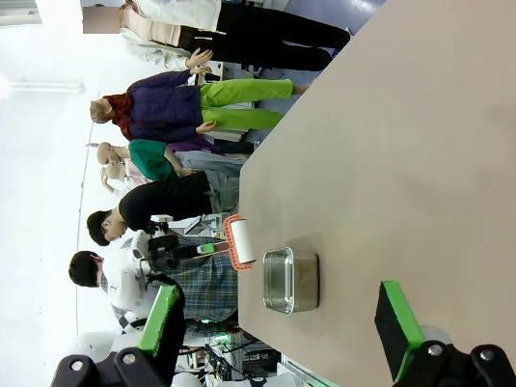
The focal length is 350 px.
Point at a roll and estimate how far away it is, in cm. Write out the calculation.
Location: (239, 230)
Opposite edges: (237, 221), (247, 262)
Size in the image = √((247 − 237)² + (262 − 221)²) = 42 px
Actual size ≈ 9.9 cm
Depth = focal length × actual size ÷ size in the image = 350 × 9.9 ÷ 42 = 82.5 cm
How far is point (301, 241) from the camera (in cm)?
72.6
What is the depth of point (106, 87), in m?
4.796
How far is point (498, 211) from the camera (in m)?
0.291
